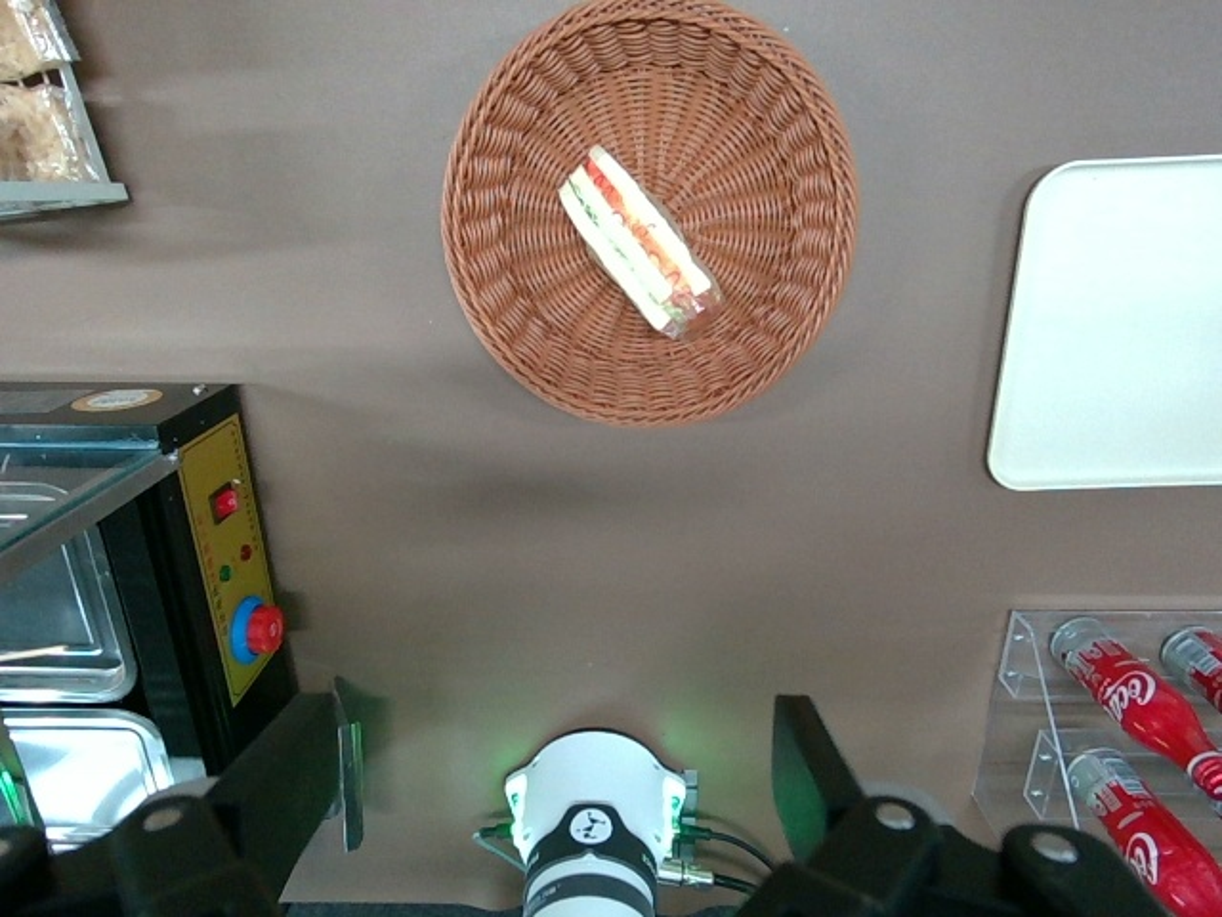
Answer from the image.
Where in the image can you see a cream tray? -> [1117, 325]
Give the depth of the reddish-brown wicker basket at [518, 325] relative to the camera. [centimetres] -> 57.4cm.
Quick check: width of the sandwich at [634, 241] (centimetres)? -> 5.0cm.
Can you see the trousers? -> No.
